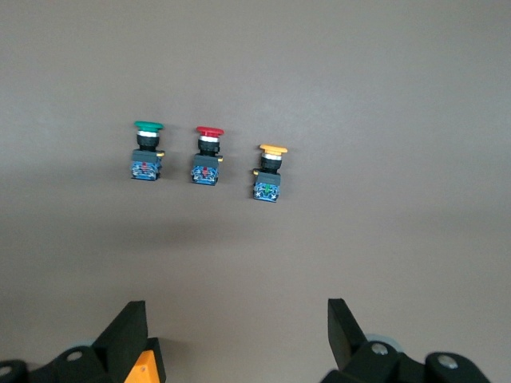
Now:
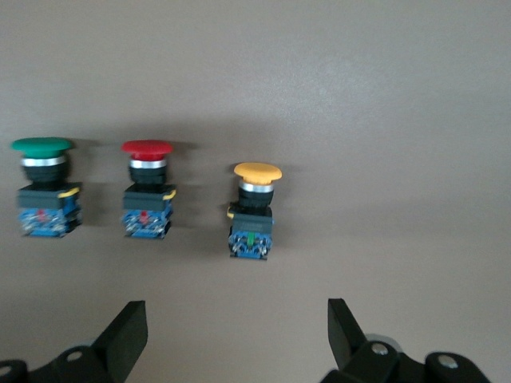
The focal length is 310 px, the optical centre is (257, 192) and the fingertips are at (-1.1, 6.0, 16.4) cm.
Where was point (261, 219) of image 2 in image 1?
[274, 176]
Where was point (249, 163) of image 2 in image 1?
[268, 144]
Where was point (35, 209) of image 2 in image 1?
[141, 162]
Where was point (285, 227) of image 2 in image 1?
[287, 186]
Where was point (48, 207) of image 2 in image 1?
[148, 161]
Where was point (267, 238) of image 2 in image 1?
[277, 189]
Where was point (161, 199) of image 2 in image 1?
[217, 160]
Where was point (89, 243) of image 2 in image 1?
[167, 187]
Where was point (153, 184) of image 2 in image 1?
[212, 152]
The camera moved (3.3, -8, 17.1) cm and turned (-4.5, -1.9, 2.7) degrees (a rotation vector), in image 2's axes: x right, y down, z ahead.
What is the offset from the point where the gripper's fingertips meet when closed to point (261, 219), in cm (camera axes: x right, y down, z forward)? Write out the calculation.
Same point in image 1: (274, 176)
Lens distortion: small
Without the rotation = (274, 176) rotated by (4.5, 1.9, -2.7) degrees = (283, 150)
Disparity in y = 150 - 219 = -69 px
Pixels from centre = 150 - 192 = -42 px
Depth = (focal length × move down - pixels from centre × move ahead) / disparity = (310 × (-8) - (-42) × 17.1) / (-69) = (-2480 - (-718.2)) / (-69) = -1761.8 / (-69) = 25.5 cm
Right of the camera = (x - centre x) × depth / focal length = (261 - 257) × 25.5 / 310 = 0.3 cm
Down from the camera = (y - centre y) × depth / focal length = (219 - 192) × 25.5 / 310 = 2.2 cm
From the fingertips = (right, down, depth) - fingertips = (0.3, 2.2, 25.5) - (-1.1, 6.0, 16.4) = (1.4, -3.8, 9.1) cm
If I closed now, would that point be between the fingertips? no
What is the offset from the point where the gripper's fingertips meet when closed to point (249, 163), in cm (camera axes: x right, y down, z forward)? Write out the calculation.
Same point in image 1: (268, 144)
Lens distortion: small
Without the rotation = (268, 144) rotated by (4.5, 1.9, -2.7) degrees = (276, 118)
Disparity in y = 118 - 163 = -45 px
Pixels from centre = 118 - 192 = -74 px
Depth = (focal length × move down - pixels from centre × move ahead) / disparity = (310 × (-8) - (-74) × 17.1) / (-45) = (-2480 - (-1265.4)) / (-45) = -1214.6 / (-45) = 27.0 cm
Right of the camera = (x - centre x) × depth / focal length = (249 - 257) × 27.0 / 310 = -0.7 cm
Down from the camera = (y - centre y) × depth / focal length = (163 - 192) × 27.0 / 310 = -2.5 cm
From the fingertips = (right, down, depth) - fingertips = (-0.7, -2.5, 27.0) - (-1.1, 6.0, 16.4) = (0.4, -8.5, 10.6) cm
If I closed now, would that point be between the fingertips? no
